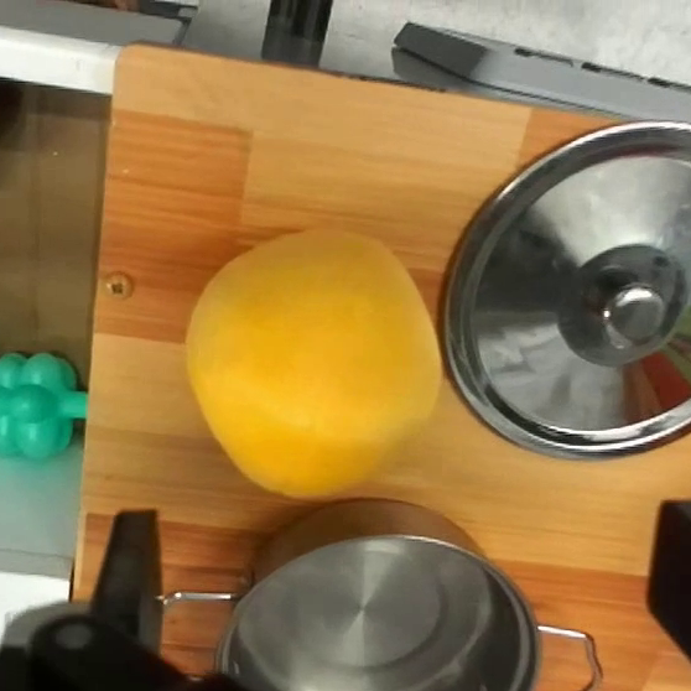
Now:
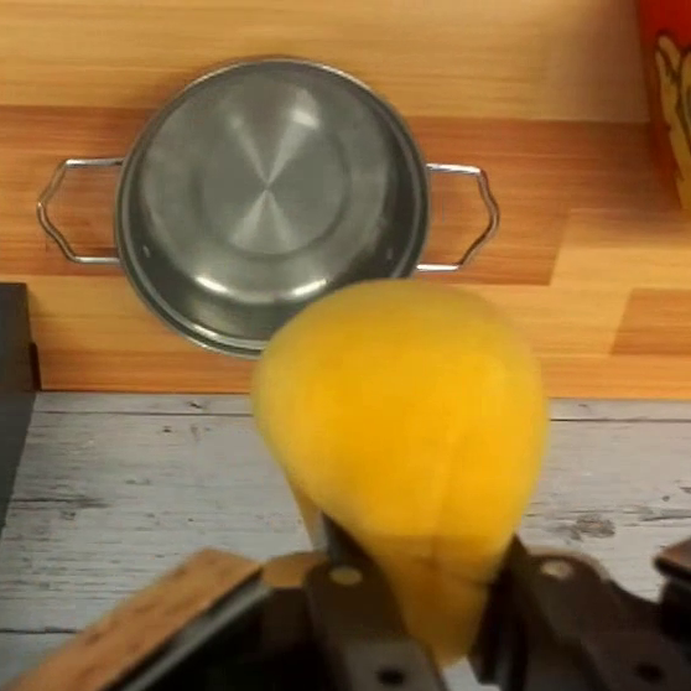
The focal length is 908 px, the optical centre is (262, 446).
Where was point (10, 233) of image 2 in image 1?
hidden
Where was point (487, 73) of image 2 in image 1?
[593, 532]
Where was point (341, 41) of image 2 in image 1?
[456, 493]
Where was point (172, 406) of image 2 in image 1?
out of view
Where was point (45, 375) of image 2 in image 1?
out of view
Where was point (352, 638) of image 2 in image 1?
on the gripper
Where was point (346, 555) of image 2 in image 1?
out of view
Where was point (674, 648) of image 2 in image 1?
on the gripper
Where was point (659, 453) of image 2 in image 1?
out of view
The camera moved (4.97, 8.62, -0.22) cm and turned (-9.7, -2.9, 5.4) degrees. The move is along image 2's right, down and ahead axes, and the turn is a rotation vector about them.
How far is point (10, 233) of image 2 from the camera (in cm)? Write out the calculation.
In image 1: hidden, so can't triangulate
Depth by eye ≈ 31.9 cm
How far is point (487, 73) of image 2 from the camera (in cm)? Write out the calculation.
In image 1: (593, 532)
Lens distortion: small
With the camera's turn undone = (593, 532) rotated by (9.7, 2.9, -5.4) degrees = (646, 344)
Disparity in y = 344 − 73 = 271 px
Pixels from centre = 344 − 446 = -102 px
Depth = (focal length × move down − pixels from centre × move ahead) / disparity = (908 × 8.62 − (-102) × (-0.22)) / 271 = (7826.96 − 22.44) / 271 = 7804.52 / 271 = 28.8 cm
